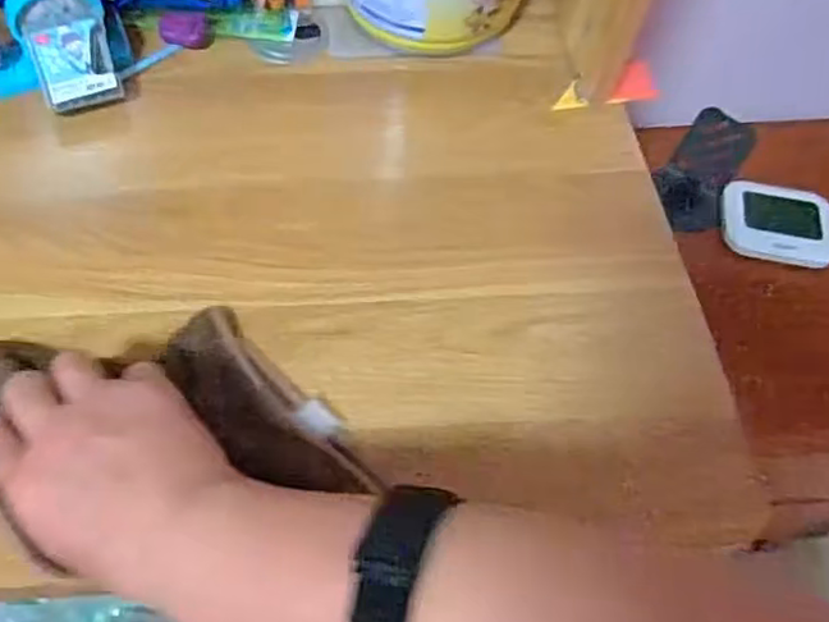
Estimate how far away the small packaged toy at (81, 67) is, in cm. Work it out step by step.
Opposite edges: (62, 25), (88, 109)
Actual size: about 5.7 cm
Apparent size = sqrt((88 - 62)^2 + (109 - 25)^2) = 88 px
Focal length: about 790 px
Distance = focal length * actual size / apparent size = 790 * 5.7 / 88 = 51.2 cm
